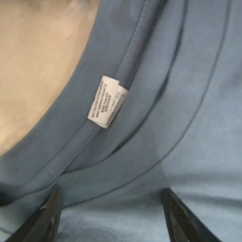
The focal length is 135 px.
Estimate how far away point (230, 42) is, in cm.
7.5
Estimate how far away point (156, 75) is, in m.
0.082
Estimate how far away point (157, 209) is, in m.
0.094
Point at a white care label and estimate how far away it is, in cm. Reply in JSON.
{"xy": [107, 101], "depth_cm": 8.7}
